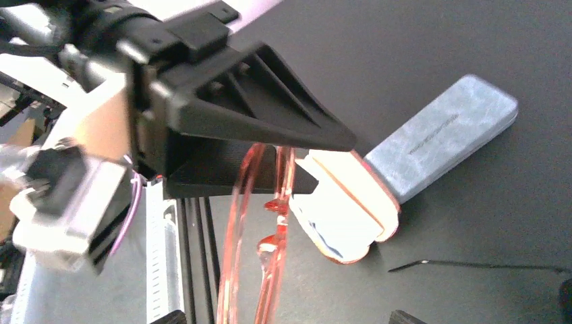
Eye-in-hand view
1. What width must the gripper clear to close on the grey case? Round it.
Just about 7 cm.
2. How long is the grey case in actual size? Round it.
close to 15 cm
